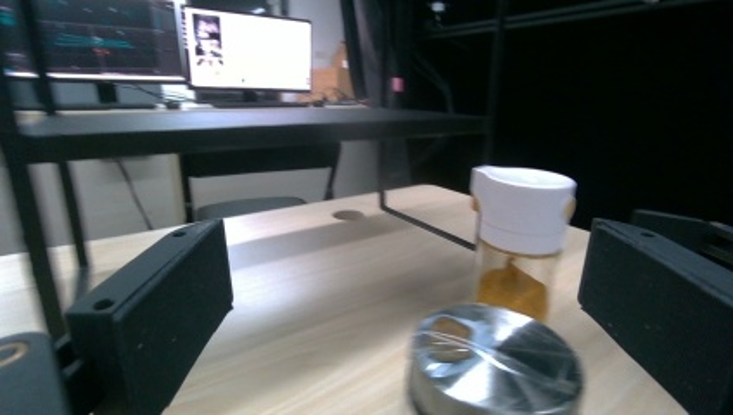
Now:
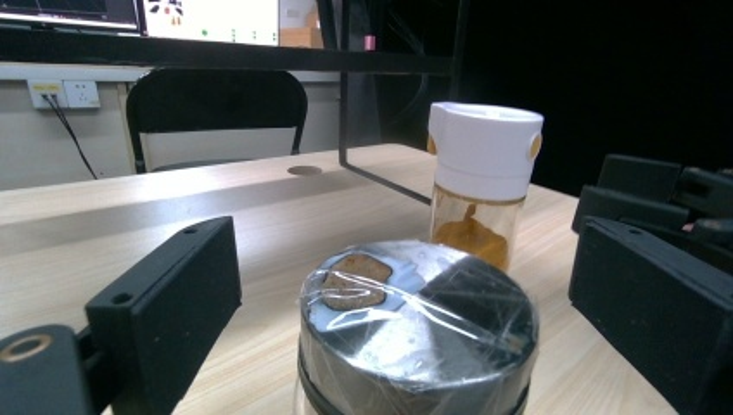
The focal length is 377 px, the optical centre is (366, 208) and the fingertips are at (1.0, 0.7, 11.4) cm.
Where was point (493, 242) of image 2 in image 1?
[534, 289]
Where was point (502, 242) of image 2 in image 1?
[541, 288]
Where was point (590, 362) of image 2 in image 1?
[631, 403]
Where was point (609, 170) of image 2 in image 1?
[638, 222]
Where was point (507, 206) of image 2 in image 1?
[545, 259]
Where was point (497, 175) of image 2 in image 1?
[535, 233]
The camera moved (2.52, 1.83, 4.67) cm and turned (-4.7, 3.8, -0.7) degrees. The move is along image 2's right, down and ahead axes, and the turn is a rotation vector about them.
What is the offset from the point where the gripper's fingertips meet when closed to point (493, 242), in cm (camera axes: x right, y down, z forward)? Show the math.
Same point in image 1: (534, 289)
Lens distortion: small
With the camera's turn undone = (534, 289) rotated by (4.7, -3.8, 0.7) degrees = (502, 257)
Disparity in y = 257 - 242 = 15 px
Pixels from centre = 257 - 208 = 49 px
Depth = (focal length * move down - pixels from centre * move ahead) / disparity = (377 * 1.83 - 49 * 4.67) / 15 = (689.91 - 228.83) / 15 = 461.08 / 15 = 30.7 cm
Right of the camera = (x - centre x) * depth / focal length = (493 - 366) * 30.7 / 377 = 10.3 cm
Down from the camera = (y - centre y) * depth / focal length = (242 - 208) * 30.7 / 377 = 2.8 cm
From the fingertips = (right, down, depth) - fingertips = (10.3, 2.8, 30.7) - (1.0, 0.7, 11.4) = (9.3, 2.1, 19.3) cm
Between the fingers? no
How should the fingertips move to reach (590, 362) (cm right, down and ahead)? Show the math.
Same point in image 1: (631, 403)
Lens distortion: small
With the camera's turn undone = (631, 403) rotated by (4.7, -3.8, 0.7) degrees = (584, 361)
Disparity in x = 584 - 590 = -6 px, too small to triangulate
Depth ~ 25.5 cm
Right of the camera ~ 15.3 cm
Down from the camera ~ 10.5 cm
From the fingertips = (right, down, depth) - fingertips = (15.3, 10.5, 25.5) - (1.0, 0.7, 11.4) = (14.3, 9.8, 14.1) cm
Between the fingers? no
